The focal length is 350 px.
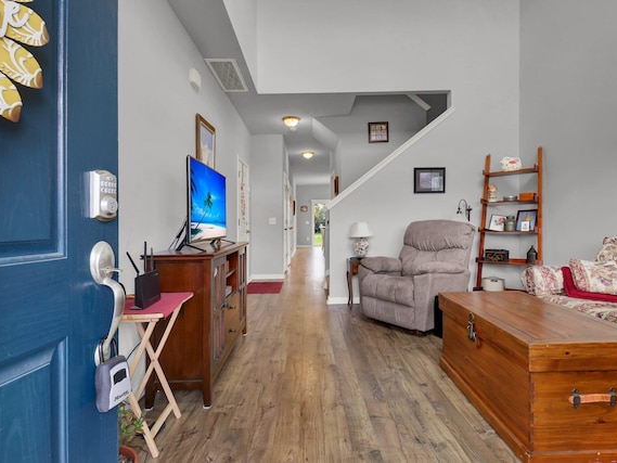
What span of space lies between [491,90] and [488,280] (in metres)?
2.34

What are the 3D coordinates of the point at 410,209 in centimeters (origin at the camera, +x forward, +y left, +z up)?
(439, -129, 28)

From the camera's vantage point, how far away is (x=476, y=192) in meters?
4.32

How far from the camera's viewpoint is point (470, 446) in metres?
1.62

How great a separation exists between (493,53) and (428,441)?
4.50m

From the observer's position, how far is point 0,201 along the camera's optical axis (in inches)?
18.7

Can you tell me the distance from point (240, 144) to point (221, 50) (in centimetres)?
209

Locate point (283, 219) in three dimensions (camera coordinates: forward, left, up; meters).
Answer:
(6.77, 0.49, 0.23)

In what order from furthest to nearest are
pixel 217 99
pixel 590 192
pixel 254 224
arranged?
pixel 254 224, pixel 217 99, pixel 590 192

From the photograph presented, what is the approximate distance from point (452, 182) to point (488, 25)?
1987 mm

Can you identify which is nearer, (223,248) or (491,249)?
(223,248)

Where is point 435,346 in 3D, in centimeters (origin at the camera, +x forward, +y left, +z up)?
(296, -108, -98)

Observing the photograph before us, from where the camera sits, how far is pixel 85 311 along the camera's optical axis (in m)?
0.62

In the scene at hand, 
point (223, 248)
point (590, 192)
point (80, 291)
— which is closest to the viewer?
point (80, 291)

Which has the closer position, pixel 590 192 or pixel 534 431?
pixel 534 431

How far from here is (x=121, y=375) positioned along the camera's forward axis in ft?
2.20

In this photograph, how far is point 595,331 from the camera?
63.9 inches

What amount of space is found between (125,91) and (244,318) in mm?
2071

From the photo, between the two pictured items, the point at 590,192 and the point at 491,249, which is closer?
the point at 590,192

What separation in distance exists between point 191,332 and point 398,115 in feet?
15.5

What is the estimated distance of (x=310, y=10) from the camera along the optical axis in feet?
14.0

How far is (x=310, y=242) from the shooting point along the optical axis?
15.7m

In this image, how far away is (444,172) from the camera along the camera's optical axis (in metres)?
4.32
